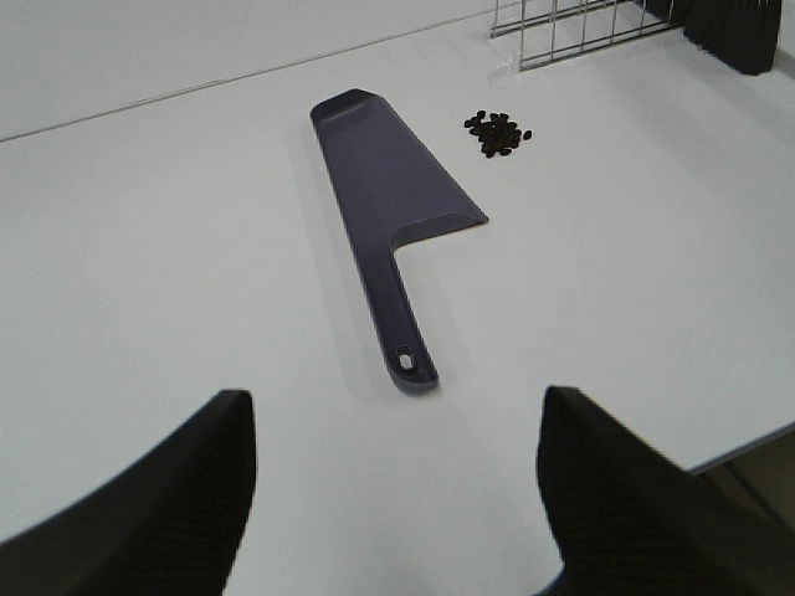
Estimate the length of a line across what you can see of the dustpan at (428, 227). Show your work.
Real size ≈ 11.5 cm
Endpoints: (352, 251), (482, 212)
Apparent size = sqrt((482 - 352)^2 + (251 - 212)^2) = 136 px
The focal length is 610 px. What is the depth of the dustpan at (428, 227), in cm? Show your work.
Distance = focal length * real size / apparent size = 610 * 11.5 / 136 = 51.6 cm
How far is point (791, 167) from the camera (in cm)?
53.0
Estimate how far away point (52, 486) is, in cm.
39.0
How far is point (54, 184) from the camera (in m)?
0.598
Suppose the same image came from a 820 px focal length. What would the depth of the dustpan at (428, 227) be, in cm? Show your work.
Distance = focal length * real size / apparent size = 820 * 11.5 / 136 = 69.3 cm
